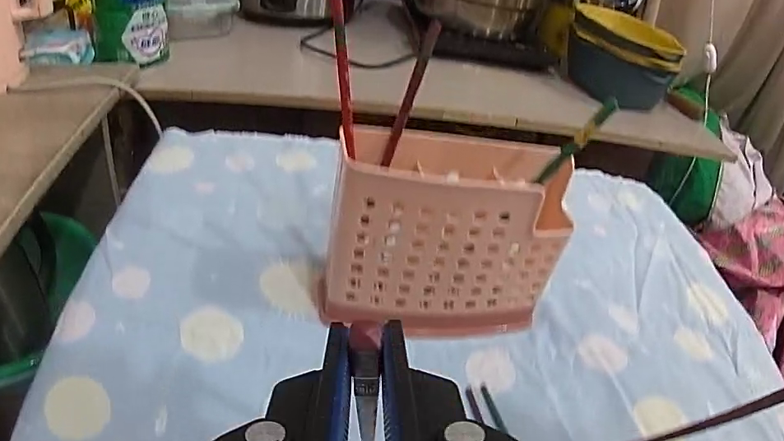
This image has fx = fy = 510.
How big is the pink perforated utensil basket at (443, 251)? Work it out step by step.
Real size: about 15.9 cm
Opposite edges: (437, 335), (462, 136)
Size in the image = sqrt((462 - 437)^2 + (335 - 136)^2) = 201 px
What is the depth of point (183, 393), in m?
0.317
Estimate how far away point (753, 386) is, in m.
0.369
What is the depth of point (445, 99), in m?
0.740
